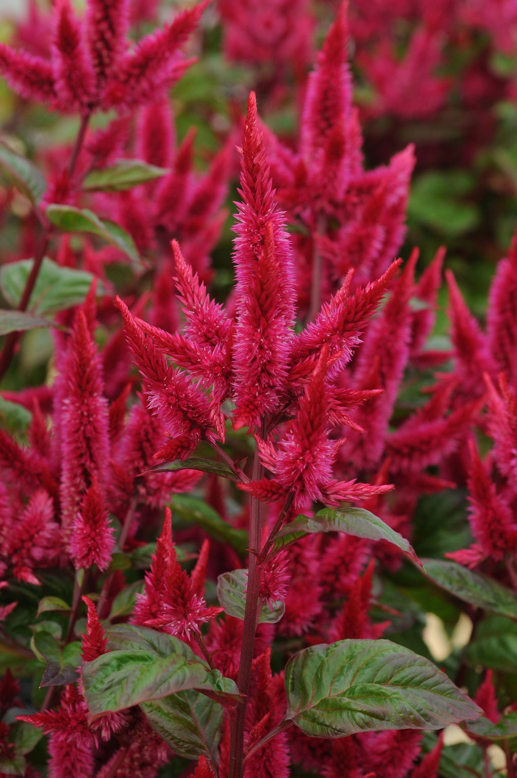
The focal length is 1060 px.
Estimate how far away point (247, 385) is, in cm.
36.8
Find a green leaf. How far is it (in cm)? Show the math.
Location: (369, 690)
Endpoints: (285, 684), (479, 709)
Apparent size = √((479 - 285)² + (709 - 684)²) = 196 px
Real size ≈ 7.3 cm
Distance = focal length · real size / apparent size = 1060 · 7.3 / 196 = 39.5 cm
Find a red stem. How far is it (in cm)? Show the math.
Location: (316, 271)
Endpoints: (313, 320), (320, 214)
Apparent size = √((320 - 313)² + (320 - 214)²) = 106 px
Real size ≈ 5.6 cm
Distance = focal length · real size / apparent size = 1060 · 5.6 / 106 = 56.0 cm
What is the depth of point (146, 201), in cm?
68.4
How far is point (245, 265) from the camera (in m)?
0.371
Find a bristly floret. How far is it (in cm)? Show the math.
Location: (258, 221)
Endpoints: (250, 93), (286, 324)
Apparent size = √((286 - 250)² + (324 - 93)²) = 234 px
Real size ≈ 8.1 cm
Distance = focal length · real size / apparent size = 1060 · 8.1 / 234 = 36.7 cm
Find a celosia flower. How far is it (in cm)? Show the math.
Location: (82, 422)
Endpoints: (68, 531), (82, 312)
Apparent size = √((82 - 68)² + (531 - 312)²) = 219 px
Real size ≈ 9.2 cm
Distance = focal length · real size / apparent size = 1060 · 9.2 / 219 = 44.5 cm
